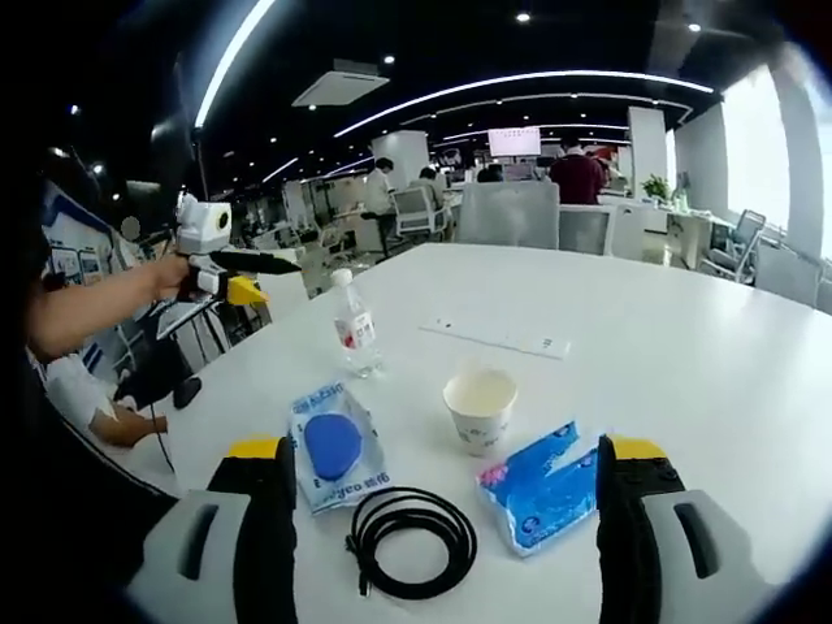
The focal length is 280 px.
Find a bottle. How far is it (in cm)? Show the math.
Location: (354, 321)
Opposite edges: (337, 327), (371, 317)
Span in the image = √((371 - 337)² + (327 - 317)²) = 35 px
Actual span ≈ 5.5 cm
Depth = focal length · actual span / span in the image = 280 · 5.5 / 35 = 44.0 cm
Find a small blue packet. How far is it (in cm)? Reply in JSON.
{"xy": [541, 494], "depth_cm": 20.6}
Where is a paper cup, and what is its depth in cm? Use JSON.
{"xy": [481, 395], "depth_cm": 27.8}
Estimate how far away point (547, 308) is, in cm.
57.7
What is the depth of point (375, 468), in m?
0.284
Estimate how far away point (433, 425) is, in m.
0.348
